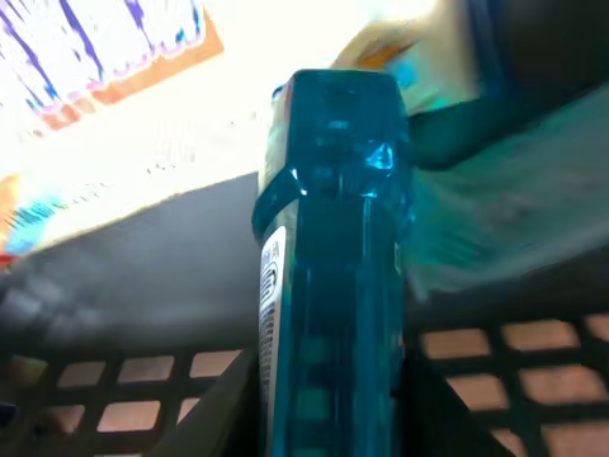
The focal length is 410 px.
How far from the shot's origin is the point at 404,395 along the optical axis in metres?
0.071

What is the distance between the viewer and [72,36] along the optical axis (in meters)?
0.111

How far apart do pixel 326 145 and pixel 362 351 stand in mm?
39

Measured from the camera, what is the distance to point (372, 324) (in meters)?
0.072

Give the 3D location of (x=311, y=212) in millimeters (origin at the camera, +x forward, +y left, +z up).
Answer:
(78, -1, 3)

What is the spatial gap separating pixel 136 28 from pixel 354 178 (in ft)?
0.249

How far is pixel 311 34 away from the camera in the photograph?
4.49 inches

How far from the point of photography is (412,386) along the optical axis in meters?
0.072

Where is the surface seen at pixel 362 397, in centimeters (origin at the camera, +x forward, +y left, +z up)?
(6.8, -1.0, -2.8)

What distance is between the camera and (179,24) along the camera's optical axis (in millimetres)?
110

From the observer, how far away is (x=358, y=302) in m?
0.073

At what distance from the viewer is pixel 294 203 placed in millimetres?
80

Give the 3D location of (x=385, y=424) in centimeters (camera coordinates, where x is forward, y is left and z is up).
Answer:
(6.7, -1.3, -3.2)

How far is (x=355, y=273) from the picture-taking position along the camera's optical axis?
0.075 meters

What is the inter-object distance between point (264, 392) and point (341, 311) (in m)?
0.020
